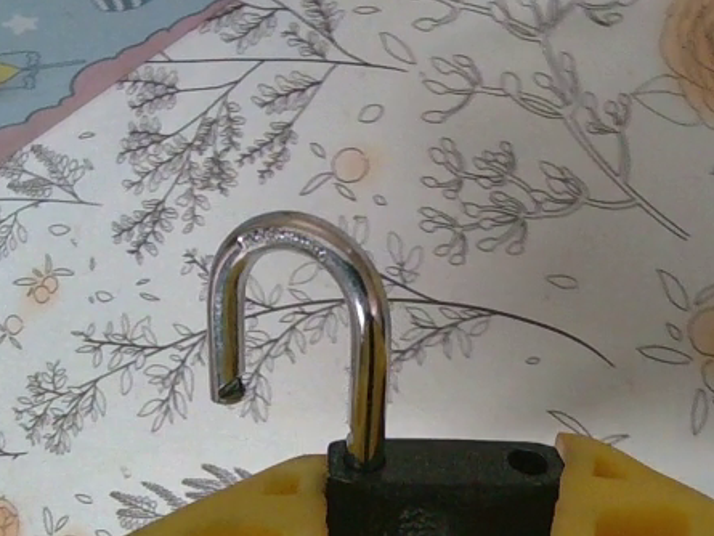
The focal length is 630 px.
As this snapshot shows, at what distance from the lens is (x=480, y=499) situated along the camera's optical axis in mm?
76

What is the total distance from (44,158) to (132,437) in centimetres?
8.2

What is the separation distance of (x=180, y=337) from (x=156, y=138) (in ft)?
0.177

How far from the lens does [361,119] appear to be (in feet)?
0.511

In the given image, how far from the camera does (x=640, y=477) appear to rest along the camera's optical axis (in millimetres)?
80

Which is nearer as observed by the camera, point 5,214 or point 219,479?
point 219,479

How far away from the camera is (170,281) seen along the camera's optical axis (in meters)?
0.173

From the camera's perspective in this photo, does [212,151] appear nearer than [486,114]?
No

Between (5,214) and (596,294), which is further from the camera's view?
(5,214)

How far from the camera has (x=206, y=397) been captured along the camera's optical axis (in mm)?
169

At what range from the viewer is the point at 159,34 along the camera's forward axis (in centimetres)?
16.5

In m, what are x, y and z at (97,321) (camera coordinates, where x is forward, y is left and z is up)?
(0.180, 0.071, -0.015)

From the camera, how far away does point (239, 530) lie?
0.074 m

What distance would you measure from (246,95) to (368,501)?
0.388 ft

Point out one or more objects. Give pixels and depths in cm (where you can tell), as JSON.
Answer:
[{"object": "thin bright metal shackle", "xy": [299, 254]}, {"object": "small dark squarish padlock", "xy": [442, 530], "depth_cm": 7.7}]

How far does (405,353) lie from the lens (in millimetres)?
153

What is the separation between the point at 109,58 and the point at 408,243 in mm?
90

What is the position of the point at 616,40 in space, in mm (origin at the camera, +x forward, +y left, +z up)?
(137, -60, 52)
